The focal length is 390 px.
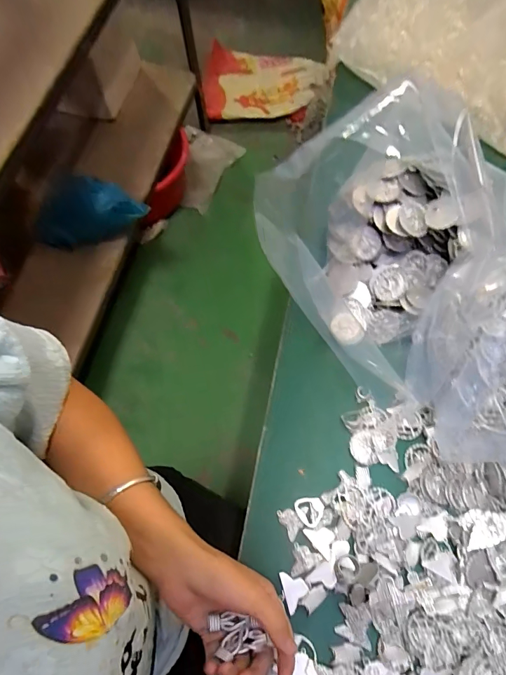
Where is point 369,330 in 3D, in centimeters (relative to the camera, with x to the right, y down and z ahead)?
(14.0, 0.0, 45.8)

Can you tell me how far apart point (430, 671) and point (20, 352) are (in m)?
0.395

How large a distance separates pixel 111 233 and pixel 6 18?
40.5 centimetres

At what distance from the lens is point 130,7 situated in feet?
6.765

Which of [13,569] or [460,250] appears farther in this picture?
[460,250]

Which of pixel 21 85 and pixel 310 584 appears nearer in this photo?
pixel 310 584

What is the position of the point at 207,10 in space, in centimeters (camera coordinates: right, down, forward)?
(-12.8, -113.6, 186.7)

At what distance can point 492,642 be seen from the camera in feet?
0.875

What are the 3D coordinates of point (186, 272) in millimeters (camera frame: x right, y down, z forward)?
(-201, -178, 1478)

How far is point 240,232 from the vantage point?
1.549 meters

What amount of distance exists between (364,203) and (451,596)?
41.8 cm

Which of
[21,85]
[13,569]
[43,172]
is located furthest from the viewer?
[43,172]

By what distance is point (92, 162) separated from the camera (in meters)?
1.400

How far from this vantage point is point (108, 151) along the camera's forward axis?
1.422 metres

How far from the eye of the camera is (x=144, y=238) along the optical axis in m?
1.484

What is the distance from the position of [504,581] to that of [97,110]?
1.610 m

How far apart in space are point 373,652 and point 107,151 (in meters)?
1.473

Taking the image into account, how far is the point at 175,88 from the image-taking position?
1557 mm

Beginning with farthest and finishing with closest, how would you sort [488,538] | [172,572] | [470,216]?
[470,216] > [488,538] > [172,572]

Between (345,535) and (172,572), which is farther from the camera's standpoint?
(345,535)

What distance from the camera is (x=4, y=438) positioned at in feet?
0.749

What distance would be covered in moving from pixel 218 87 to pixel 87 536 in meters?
1.971

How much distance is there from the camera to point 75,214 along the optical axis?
1171 mm
